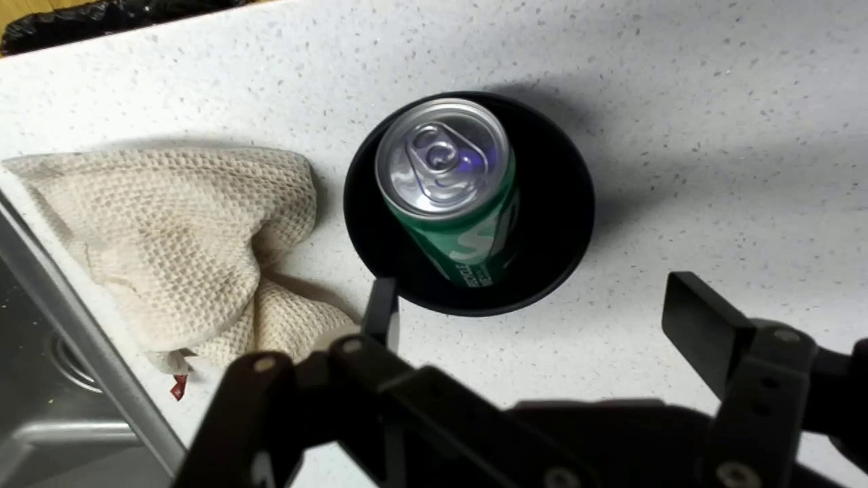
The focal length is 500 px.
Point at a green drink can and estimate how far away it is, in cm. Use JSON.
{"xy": [447, 197], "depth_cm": 19.9}
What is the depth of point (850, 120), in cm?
25.5
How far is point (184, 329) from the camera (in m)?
0.286
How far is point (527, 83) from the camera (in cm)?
26.1
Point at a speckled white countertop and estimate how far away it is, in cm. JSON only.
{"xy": [678, 81], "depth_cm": 25.4}
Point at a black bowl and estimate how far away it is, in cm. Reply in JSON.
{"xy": [553, 217], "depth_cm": 25.1}
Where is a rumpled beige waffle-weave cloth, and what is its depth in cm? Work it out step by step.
Position in the image: (184, 251)
Endpoints: (151, 147), (208, 361)
Apparent size = √((208 - 151)² + (361 - 147)²) = 221 px
Physical size ≈ 12.5 cm
Distance = focal length · physical size / apparent size = 500 · 12.5 / 221 = 28.3 cm
